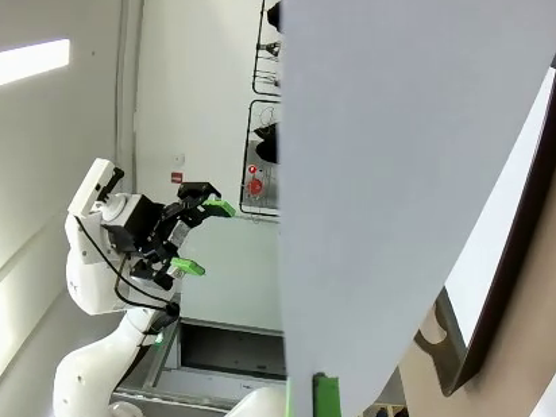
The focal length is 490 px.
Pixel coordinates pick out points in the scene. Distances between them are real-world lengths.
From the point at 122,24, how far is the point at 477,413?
13.639 ft

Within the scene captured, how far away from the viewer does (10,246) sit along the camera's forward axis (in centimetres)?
269.8

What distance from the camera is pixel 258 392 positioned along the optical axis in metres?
0.874

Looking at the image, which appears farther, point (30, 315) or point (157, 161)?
point (157, 161)

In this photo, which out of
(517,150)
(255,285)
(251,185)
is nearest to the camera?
(517,150)

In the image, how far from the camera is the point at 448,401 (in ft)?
1.669

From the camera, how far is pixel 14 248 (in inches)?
108.07

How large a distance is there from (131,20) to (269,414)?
386.4cm

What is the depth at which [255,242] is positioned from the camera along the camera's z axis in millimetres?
4727

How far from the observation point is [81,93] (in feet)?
11.253

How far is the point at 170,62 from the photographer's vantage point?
4.127 m

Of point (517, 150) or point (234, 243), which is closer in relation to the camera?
point (517, 150)

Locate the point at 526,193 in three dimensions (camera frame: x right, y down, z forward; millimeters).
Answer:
(197, -15, 354)

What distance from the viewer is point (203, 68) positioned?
4120 mm

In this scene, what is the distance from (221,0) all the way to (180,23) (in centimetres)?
41.5

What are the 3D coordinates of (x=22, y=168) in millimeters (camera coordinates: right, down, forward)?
(-1604, -283, 2778)

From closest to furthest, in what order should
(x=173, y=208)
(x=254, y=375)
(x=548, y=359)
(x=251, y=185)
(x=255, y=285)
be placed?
(x=548, y=359)
(x=173, y=208)
(x=251, y=185)
(x=255, y=285)
(x=254, y=375)

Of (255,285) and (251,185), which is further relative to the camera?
(255,285)

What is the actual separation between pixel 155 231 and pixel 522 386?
0.447 metres

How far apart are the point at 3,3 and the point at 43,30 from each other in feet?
1.547

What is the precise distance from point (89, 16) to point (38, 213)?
150.2 centimetres

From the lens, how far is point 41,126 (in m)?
2.940

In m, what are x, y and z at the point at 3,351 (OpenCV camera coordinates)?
(-1.716, 0.836, 2.599)
